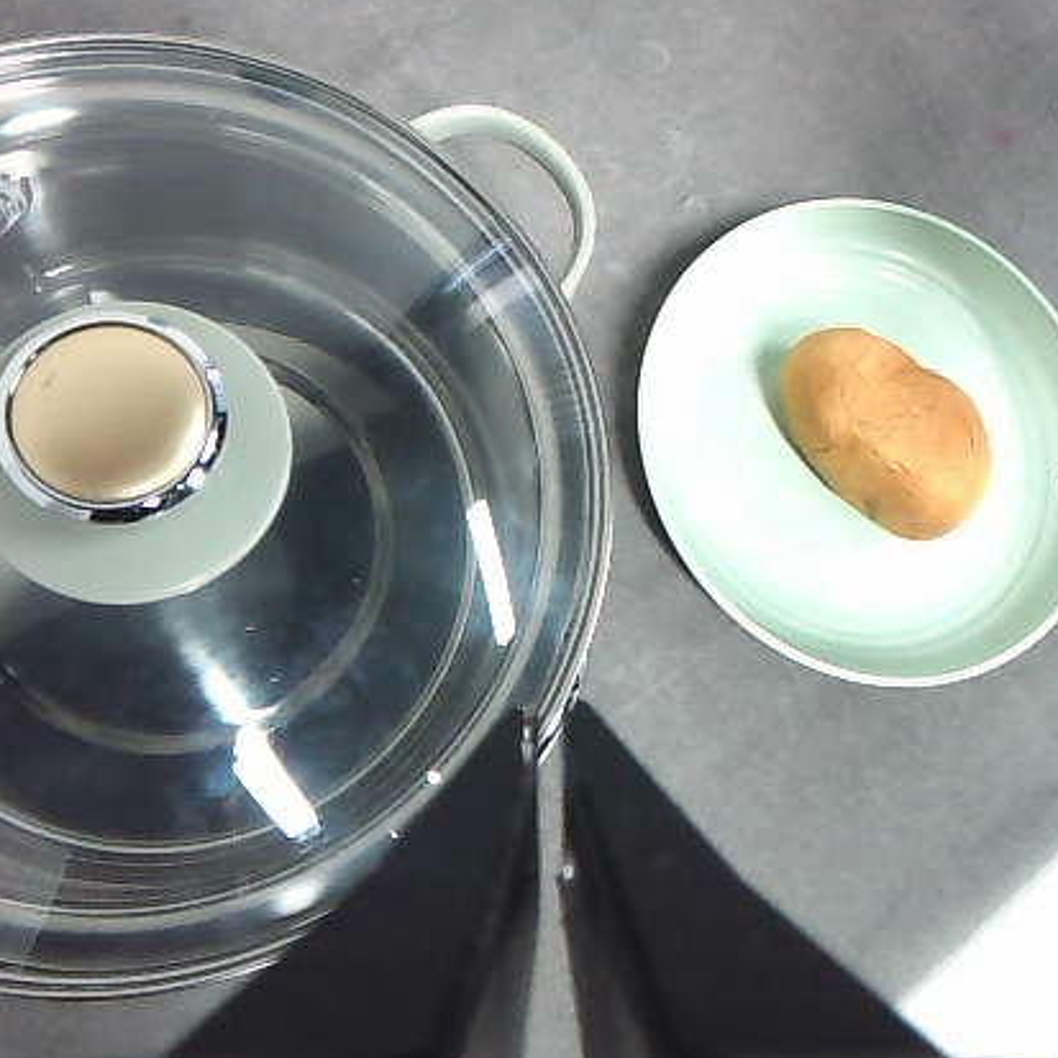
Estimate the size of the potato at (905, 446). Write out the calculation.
Real size ≈ 9.2 cm
Opposite edges: (784, 365), (980, 496)
Size in the image = √((980 - 784)² + (496 - 365)²) = 236 px
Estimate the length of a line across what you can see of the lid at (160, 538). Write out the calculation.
Real size ≈ 24.0 cm
Opposite edges: (160, 42), (160, 984)
Size in the image = 984 - 42 = 942 px
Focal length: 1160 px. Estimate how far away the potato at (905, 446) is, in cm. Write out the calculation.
Distance from the camera = focal length × real size / size in the image = 1160 × 9.2 / 236 = 45.2 cm
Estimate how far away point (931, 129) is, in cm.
54.6
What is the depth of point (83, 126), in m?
0.32
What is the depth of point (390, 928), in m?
0.08
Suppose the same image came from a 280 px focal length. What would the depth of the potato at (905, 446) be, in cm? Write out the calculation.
Distance from the camera = focal length × real size / size in the image = 280 × 9.2 / 236 = 10.9 cm
